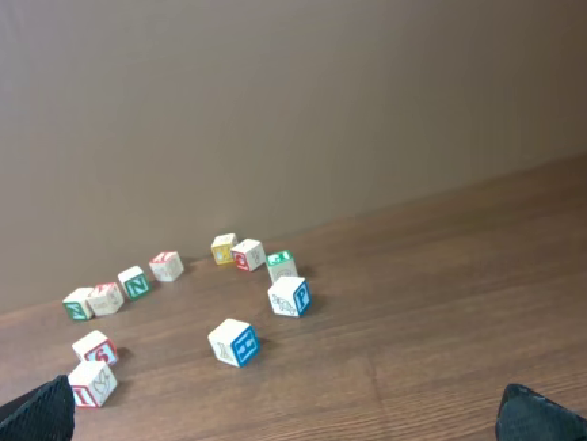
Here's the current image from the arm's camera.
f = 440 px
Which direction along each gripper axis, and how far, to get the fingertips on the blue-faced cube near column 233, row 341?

48 mm to the left, 171 mm down, 248 mm forward

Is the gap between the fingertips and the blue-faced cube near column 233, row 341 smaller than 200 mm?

No

